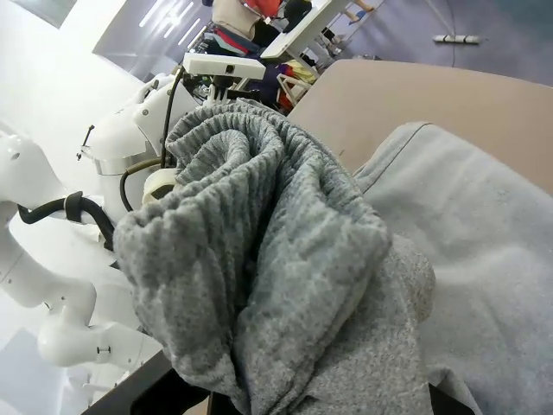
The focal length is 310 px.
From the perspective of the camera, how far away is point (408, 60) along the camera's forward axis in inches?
81.34

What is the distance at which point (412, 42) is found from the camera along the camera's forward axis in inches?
84.31

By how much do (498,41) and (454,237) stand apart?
1936 mm

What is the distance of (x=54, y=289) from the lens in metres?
0.61

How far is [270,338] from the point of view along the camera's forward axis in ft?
0.29

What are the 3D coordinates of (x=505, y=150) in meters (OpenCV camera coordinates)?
(0.179, -0.052, 0.196)

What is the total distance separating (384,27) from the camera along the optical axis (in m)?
2.79

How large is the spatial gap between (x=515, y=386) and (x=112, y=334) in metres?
0.75

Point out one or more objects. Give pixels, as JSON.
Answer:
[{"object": "grey jersey", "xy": [260, 277]}]

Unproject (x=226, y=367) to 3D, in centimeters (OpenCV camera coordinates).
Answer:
(-1.6, 4.7, 9.0)

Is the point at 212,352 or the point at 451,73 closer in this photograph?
the point at 212,352

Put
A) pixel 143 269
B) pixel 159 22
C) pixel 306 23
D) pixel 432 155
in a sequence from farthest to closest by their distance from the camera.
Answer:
pixel 159 22 → pixel 306 23 → pixel 432 155 → pixel 143 269

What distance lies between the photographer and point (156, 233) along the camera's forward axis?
8.3cm

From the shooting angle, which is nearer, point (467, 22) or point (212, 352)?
point (212, 352)

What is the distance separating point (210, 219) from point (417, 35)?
2824mm

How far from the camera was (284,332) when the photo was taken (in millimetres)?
86

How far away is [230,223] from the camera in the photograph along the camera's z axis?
0.10 meters

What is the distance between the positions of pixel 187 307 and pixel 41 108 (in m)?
4.23
